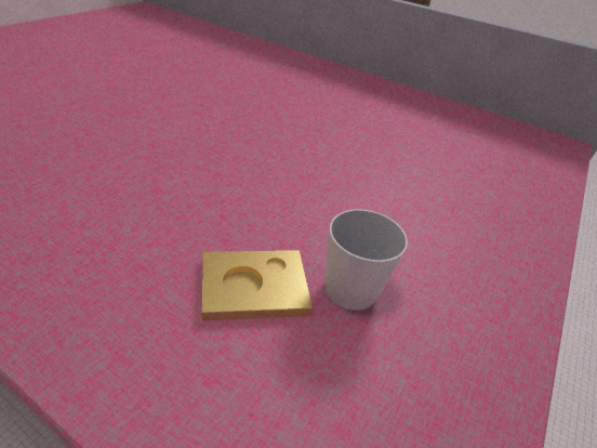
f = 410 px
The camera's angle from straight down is 51°.
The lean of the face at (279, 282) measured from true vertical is 90°.
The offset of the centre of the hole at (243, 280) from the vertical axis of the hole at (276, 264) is 3.8 centimetres.
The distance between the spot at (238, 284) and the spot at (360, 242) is 12.1 centimetres.
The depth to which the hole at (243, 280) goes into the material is 0.7 centimetres.
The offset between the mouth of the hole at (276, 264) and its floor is 0.4 centimetres.
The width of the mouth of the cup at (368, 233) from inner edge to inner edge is 6.3 centimetres.
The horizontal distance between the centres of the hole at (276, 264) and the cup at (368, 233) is 7.4 centimetres.
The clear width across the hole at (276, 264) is 1.9 centimetres.
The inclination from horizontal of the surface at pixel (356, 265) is 86°.
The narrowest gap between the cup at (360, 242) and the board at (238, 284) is 1.8 centimetres.
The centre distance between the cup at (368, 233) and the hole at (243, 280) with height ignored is 10.3 centimetres.
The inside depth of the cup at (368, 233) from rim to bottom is 6.7 centimetres.
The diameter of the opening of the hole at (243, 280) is 3.6 centimetres.
